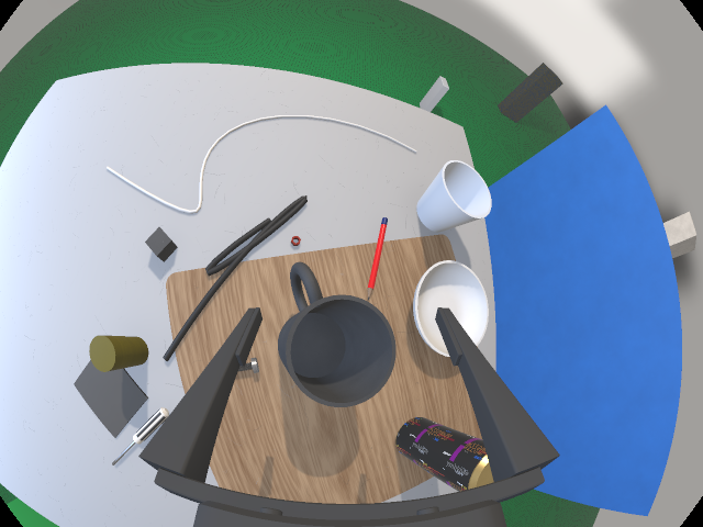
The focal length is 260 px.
The distance from the camera to the cylinder at column 118, row 351 comes out to 14cm.
Of the spot at pixel column 366, row 138 and the mug at column 335, row 346, the one in front from the camera's view is the mug at column 335, row 346.
Measured from the camera, the pen at column 377, row 256 is 30cm away.
Of the bolt at column 250, row 366 and the bowl at column 453, row 294, the one with the larger depth is the bowl.
From the viewpoint of this photo, the can at column 445, row 453 is 18cm away.
Ranking the block at column 160, row 244 and the spot at pixel column 232, row 187 by depth, the farther comes out as the spot at pixel column 232, row 187.
Measured from the camera, the spot at pixel column 378, row 447 is 25cm away.
